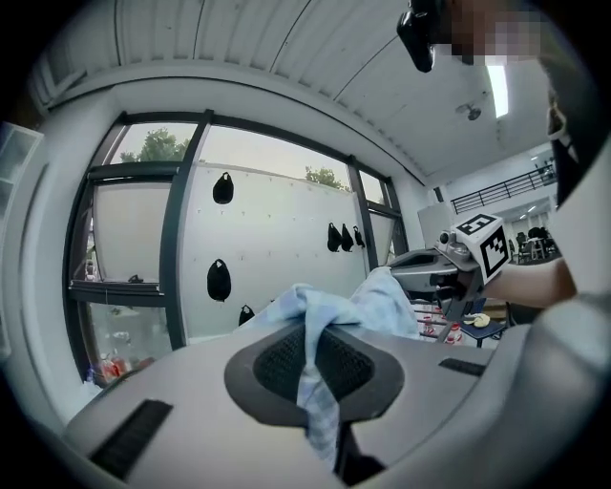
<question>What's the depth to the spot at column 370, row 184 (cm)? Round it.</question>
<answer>199 cm</answer>
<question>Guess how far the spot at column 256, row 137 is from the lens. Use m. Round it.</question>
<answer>1.17 m</answer>
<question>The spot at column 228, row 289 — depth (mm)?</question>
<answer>835 mm</answer>
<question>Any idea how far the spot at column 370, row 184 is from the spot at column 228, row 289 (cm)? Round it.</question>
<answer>222 cm</answer>
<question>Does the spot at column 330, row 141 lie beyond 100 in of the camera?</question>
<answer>no</answer>
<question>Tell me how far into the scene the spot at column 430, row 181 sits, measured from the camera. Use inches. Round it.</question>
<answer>96 in</answer>
